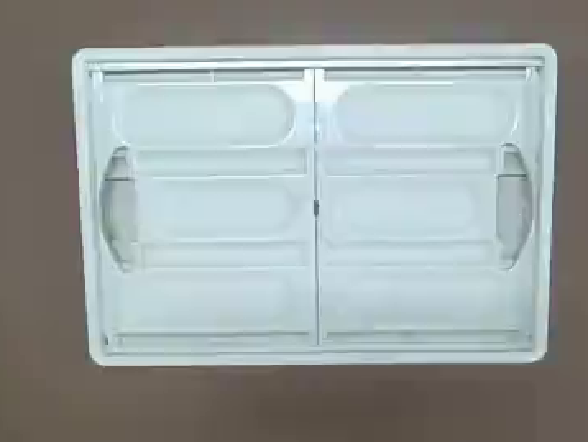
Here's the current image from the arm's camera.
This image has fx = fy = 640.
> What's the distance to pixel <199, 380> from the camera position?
~61.4 centimeters
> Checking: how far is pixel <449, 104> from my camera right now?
~56.2 centimeters
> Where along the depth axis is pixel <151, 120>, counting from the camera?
~57.5 centimeters
